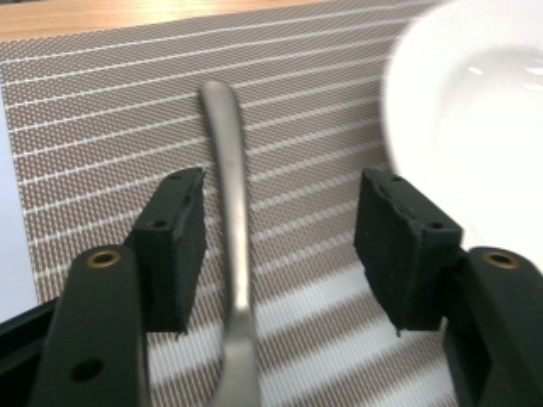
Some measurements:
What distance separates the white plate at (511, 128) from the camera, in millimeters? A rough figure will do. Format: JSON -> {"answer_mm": 199}
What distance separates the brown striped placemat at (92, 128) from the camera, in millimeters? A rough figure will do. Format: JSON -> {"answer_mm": 158}
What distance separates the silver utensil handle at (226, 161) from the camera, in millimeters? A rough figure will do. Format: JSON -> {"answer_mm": 162}
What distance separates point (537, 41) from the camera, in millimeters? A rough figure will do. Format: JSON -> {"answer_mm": 200}
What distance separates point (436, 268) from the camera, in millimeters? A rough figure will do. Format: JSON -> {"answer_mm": 79}
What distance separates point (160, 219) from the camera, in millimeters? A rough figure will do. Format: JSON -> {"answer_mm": 79}
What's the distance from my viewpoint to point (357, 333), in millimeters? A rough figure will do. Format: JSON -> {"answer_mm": 141}
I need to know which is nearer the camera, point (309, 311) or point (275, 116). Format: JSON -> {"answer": "point (309, 311)"}
